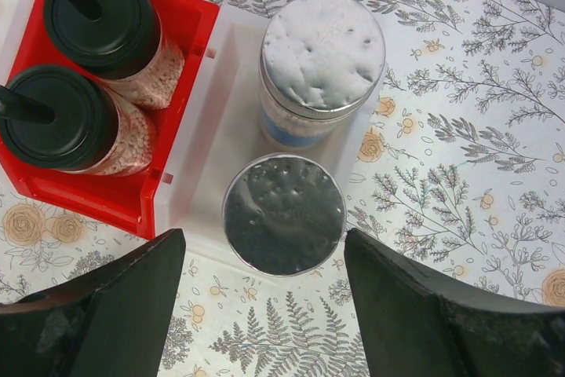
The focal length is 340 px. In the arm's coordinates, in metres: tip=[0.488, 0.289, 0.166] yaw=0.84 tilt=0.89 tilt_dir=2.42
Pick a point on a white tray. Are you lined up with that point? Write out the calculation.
White tray: pixel (220, 141)
Going straight down, the gripper lands at: (262, 233)
Offset right in the picture ≈ -0.040 m
Offset up in the picture ≈ 0.066 m
Picture right, in the arm's axes = (cos(yaw), sin(yaw)) = (cos(0.84), sin(0.84)) = (0.667, 0.745)
Picture up, in the arm's axes = (-sin(yaw), cos(yaw)) = (-0.745, 0.667)
Move = offset right × picture right + offset up × picture up = -0.040 × (0.667, 0.745) + 0.066 × (-0.745, 0.667) = (-0.076, 0.014) m
New position = tip + move = (0.488, 0.289) + (-0.076, 0.014) = (0.412, 0.303) m
Length of the move = √((-0.076)² + 0.014²) = 0.077 m
Lined up (within 0.02 m)? 0.077 ≥ 0.02, so no
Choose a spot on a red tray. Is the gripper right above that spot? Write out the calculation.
Red tray: pixel (112, 199)
Going straight down, the gripper lands at: (262, 233)
Offset right in the picture ≈ -0.122 m
Offset up in the picture ≈ 0.014 m
Picture right, in the arm's axes = (cos(yaw), sin(yaw)) = (cos(0.84), sin(0.84)) = (0.667, 0.745)
Picture up, in the arm's axes = (-sin(yaw), cos(yaw)) = (-0.745, 0.667)
Move = offset right × picture right + offset up × picture up = -0.122 × (0.667, 0.745) + 0.014 × (-0.745, 0.667) = (-0.092, -0.082) m
New position = tip + move = (0.488, 0.289) + (-0.092, -0.082) = (0.396, 0.207) m
Length of the move = √((-0.092)² + (-0.082)²) = 0.123 m
Lined up (within 0.02 m)? 0.123 ≥ 0.02, so no
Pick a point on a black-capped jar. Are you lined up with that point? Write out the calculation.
Black-capped jar: pixel (93, 139)
Going straight down, the gripper lands at: (262, 233)
Offset right in the picture ≈ -0.101 m
Offset up in the picture ≈ 0.051 m
Picture right, in the arm's axes = (cos(yaw), sin(yaw)) = (cos(0.84), sin(0.84)) = (0.667, 0.745)
Picture up, in the arm's axes = (-sin(yaw), cos(yaw)) = (-0.745, 0.667)
Move = offset right × picture right + offset up × picture up = -0.101 × (0.667, 0.745) + 0.051 × (-0.745, 0.667) = (-0.105, -0.041) m
New position = tip + move = (0.488, 0.289) + (-0.105, -0.041) = (0.383, 0.248) m
Length of the move = √((-0.105)² + (-0.041)²) = 0.113 m
Lined up (within 0.02 m)? 0.113 ≥ 0.02, so no
